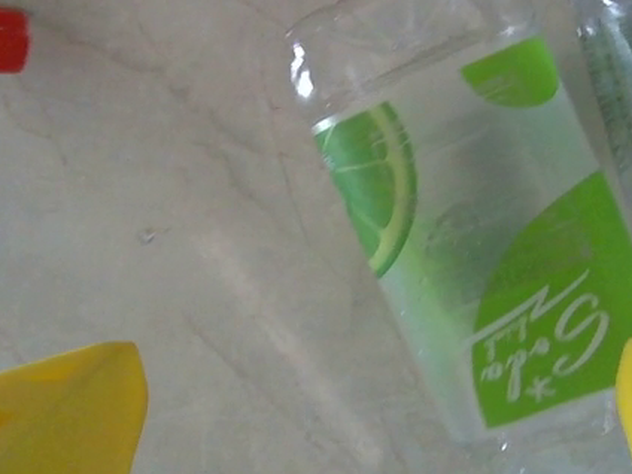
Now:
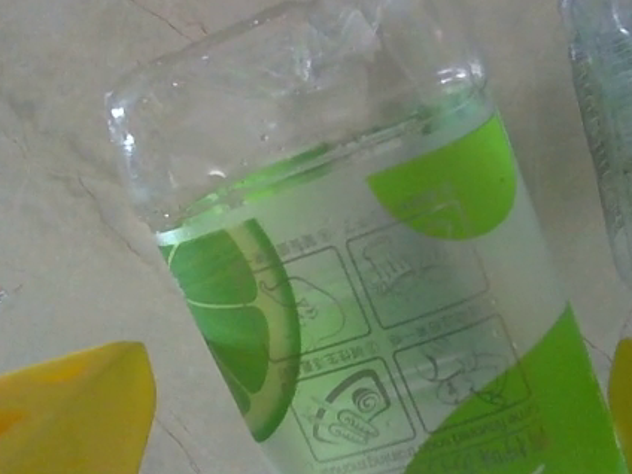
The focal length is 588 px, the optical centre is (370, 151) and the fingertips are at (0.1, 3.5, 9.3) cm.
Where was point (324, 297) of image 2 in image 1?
[433, 152]
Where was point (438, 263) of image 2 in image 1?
[507, 123]
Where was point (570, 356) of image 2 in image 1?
[603, 200]
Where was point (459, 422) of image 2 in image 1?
[526, 239]
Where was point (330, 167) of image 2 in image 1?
[435, 62]
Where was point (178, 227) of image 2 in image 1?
[334, 113]
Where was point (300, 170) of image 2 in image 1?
[415, 66]
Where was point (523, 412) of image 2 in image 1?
[571, 230]
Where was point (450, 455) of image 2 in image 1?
[522, 264]
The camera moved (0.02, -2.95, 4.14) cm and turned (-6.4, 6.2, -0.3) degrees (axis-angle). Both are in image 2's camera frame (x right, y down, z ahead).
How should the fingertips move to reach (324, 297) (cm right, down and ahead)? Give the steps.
In image 1: (433, 152)
Lens distortion: small
With the camera's turn undone = (433, 152) rotated by (6.4, -6.2, 0.3) degrees = (369, 86)
Parallax in y = 86 − 297 = -211 px
Pixels from centre = 86 − 151 = -65 px
Depth = (focal length × move down − pixels from centre × move ahead) ÷ parallax = (588 × (-2.95) − (-65) × 4.14) ÷ (-211) = (-1734.6 − (-269.1)) ÷ (-211) = -1465.5 ÷ (-211) = 6.9 cm
Right of the camera = (x − centre x) × depth ÷ focal length = (324 − 370) × 6.9 ÷ 588 = -0.5 cm
Down from the camera = (y − centre y) × depth ÷ focal length = (297 − 151) × 6.9 ÷ 588 = 1.7 cm
From the fingertips = (right, down, depth) − fingertips = (-0.5, 1.7, 6.9) − (0.1, 3.5, 9.3) = (-0.6, -1.8, -2.4) cm
Between the fingers? no
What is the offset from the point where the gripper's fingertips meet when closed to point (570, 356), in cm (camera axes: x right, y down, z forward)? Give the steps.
In image 1: (603, 200)
Lens distortion: small
With the camera's turn undone = (603, 200) rotated by (6.4, -6.2, 0.3) degrees = (531, 135)
Parallax in y = 135 − 356 = -221 px
Pixels from centre = 135 − 151 = -16 px
Depth = (focal length × move down − pixels from centre × move ahead) ÷ parallax = (588 × (-2.95) − (-16) × 4.14) ÷ (-221) = (-1734.6 − (-66.24)) ÷ (-221) = -1668.36 ÷ (-221) = 7.5 cm
Right of the camera = (x − centre x) × depth ÷ focal length = (570 − 370) × 7.5 ÷ 588 = 2.6 cm
Down from the camera = (y − centre y) × depth ÷ focal length = (356 − 151) × 7.5 ÷ 588 = 2.6 cm
From the fingertips = (right, down, depth) − fingertips = (2.6, 2.6, 7.5) − (0.1, 3.5, 9.3) = (2.5, -0.9, -1.8) cm
Between the fingers? maybe
